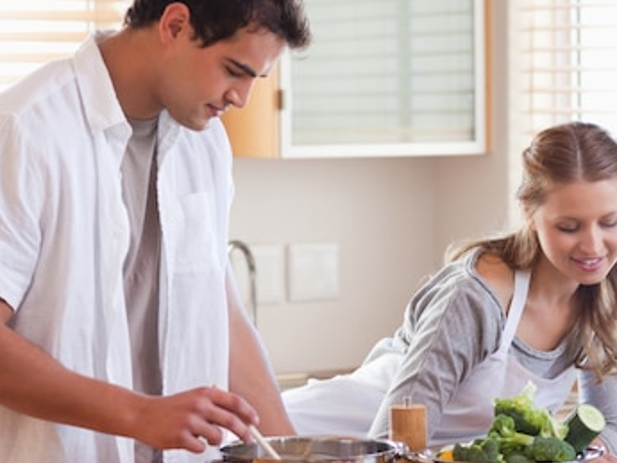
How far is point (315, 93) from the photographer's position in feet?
13.2

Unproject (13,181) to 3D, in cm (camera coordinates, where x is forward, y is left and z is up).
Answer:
(237, 37, 6)

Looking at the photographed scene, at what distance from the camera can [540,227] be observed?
2859mm

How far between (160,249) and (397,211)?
1.95 metres

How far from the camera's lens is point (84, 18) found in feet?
13.4

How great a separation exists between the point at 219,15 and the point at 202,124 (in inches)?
6.5

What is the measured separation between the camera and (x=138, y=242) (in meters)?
2.61

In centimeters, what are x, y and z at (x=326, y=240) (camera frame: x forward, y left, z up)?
(442, -4, -2)

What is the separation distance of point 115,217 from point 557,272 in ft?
2.56

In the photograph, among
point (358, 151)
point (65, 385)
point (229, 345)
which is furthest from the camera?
point (358, 151)

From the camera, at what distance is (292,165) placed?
436 centimetres

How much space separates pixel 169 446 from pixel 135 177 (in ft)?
1.65

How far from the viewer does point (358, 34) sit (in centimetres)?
404

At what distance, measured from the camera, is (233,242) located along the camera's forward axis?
4225mm

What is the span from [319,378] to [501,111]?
28.6 inches

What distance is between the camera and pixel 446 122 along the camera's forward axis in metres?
4.18

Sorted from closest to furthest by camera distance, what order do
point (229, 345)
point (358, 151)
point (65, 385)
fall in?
1. point (65, 385)
2. point (229, 345)
3. point (358, 151)

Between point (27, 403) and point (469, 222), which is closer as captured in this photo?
point (27, 403)

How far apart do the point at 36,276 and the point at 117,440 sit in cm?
25

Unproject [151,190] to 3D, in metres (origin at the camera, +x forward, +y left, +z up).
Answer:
(2.64, 0.22, 0.06)

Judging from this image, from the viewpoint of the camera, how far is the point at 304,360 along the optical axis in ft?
14.3

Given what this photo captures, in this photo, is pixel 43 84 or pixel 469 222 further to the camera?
pixel 469 222

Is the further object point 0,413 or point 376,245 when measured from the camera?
point 376,245
